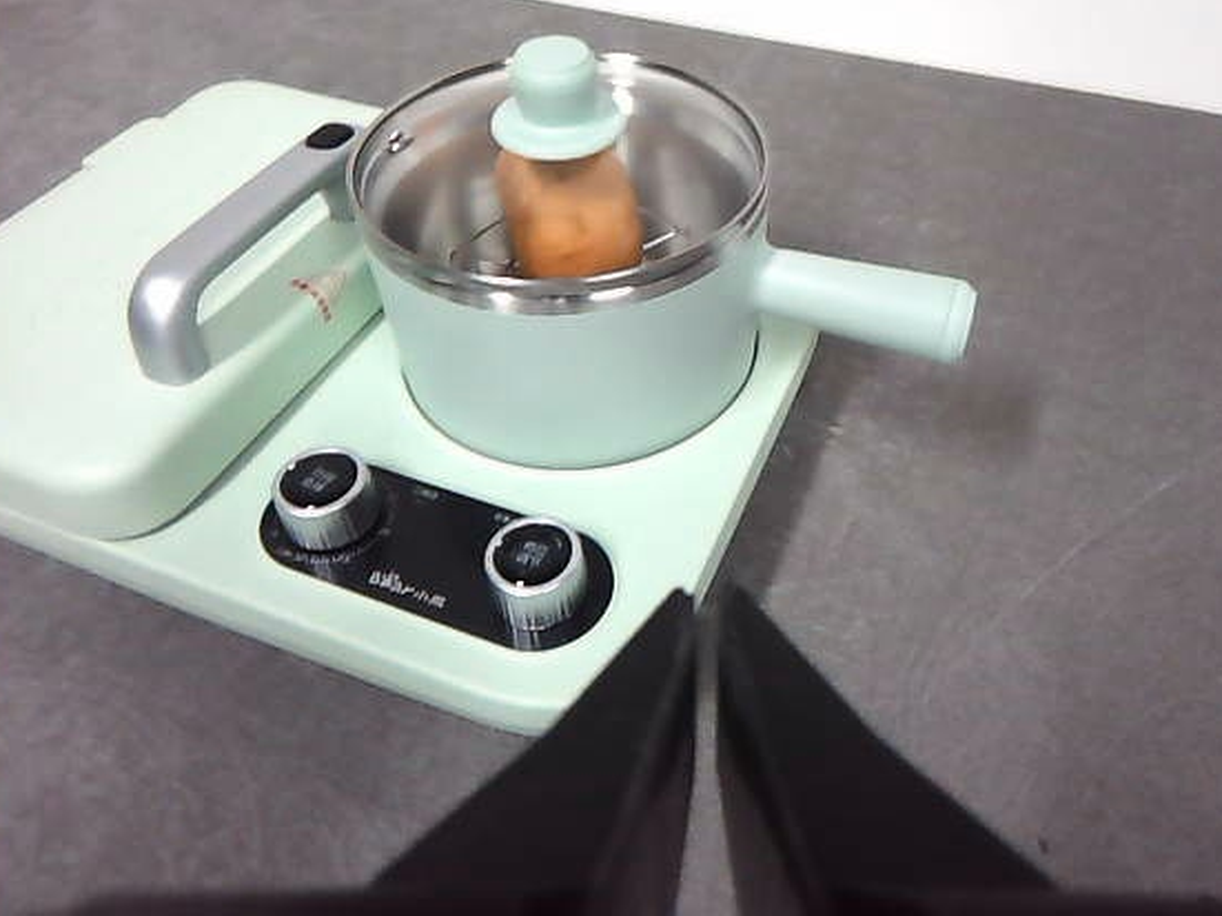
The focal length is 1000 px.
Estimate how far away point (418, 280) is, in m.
0.339
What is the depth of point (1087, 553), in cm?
42.7
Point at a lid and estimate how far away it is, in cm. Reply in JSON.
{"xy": [690, 149], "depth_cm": 41.5}
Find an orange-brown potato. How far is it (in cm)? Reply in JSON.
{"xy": [573, 211], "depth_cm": 37.4}
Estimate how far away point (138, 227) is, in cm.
43.8
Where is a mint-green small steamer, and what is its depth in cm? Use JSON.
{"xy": [591, 371], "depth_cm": 35.2}
